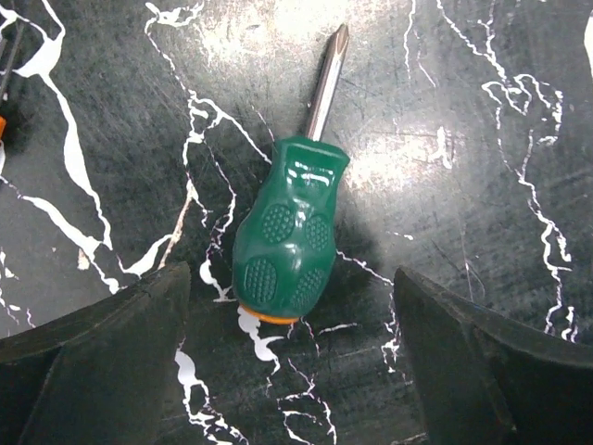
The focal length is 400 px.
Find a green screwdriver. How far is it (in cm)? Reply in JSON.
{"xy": [284, 241], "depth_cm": 12.3}
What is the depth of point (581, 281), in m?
0.18
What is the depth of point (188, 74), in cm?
13.3
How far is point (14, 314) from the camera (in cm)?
14.9
